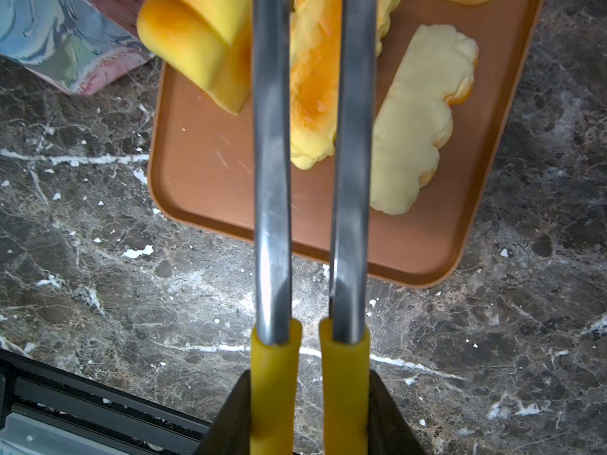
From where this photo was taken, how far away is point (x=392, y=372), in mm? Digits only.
228
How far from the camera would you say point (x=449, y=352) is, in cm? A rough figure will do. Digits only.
22
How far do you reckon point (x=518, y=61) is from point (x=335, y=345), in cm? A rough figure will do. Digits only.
25
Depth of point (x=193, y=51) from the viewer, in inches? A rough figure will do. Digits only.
6
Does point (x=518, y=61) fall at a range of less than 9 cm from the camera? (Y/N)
N
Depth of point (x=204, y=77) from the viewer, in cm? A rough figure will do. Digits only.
16
